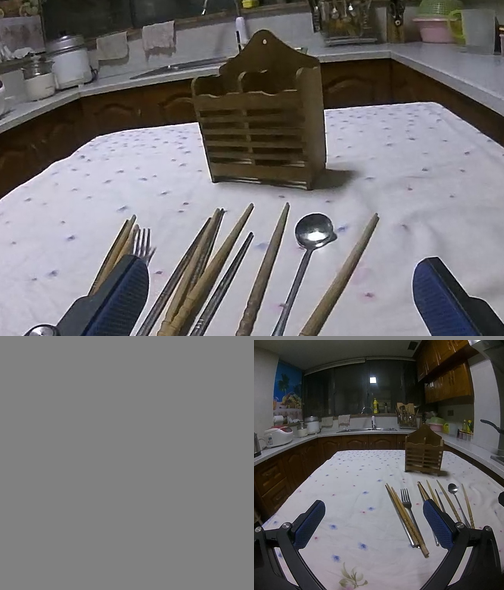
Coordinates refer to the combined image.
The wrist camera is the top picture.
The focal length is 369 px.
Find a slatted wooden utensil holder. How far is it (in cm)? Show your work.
Position in the image: (262, 131)
Opposite edges: (200, 129), (323, 101)
Apparent size = √((323 - 200)² + (129 - 101)²) = 126 px
Actual size ≈ 15.8 cm
Distance from the camera = focal length · actual size / apparent size = 369 · 15.8 / 126 = 46.3 cm
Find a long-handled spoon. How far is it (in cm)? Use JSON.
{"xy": [306, 256], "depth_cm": 30.1}
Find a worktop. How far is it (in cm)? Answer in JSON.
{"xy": [449, 167], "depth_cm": 41.7}
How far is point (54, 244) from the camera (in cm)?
35.1
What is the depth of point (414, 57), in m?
1.078
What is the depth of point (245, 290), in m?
0.269
